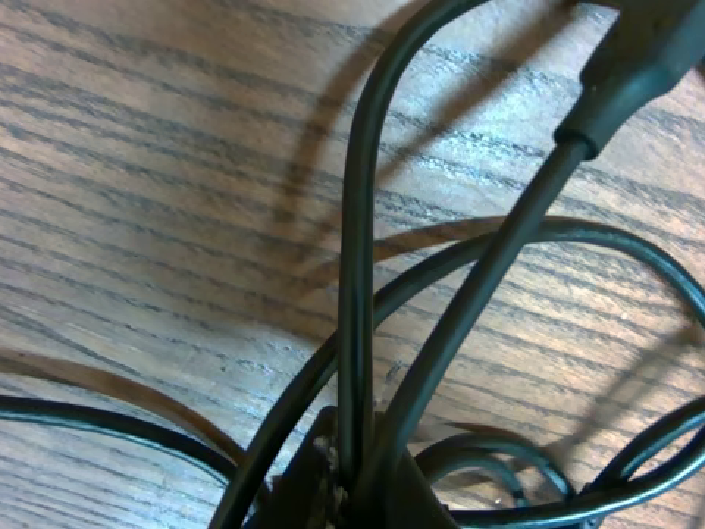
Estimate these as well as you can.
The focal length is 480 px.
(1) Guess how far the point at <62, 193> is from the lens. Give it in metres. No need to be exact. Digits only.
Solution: 0.09
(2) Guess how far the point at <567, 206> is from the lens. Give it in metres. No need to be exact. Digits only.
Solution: 0.10
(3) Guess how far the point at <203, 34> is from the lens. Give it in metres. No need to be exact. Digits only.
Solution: 0.09
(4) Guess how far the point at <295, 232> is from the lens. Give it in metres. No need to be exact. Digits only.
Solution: 0.10
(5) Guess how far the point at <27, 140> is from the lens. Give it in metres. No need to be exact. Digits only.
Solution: 0.09
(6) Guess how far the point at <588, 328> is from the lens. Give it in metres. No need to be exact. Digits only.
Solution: 0.11
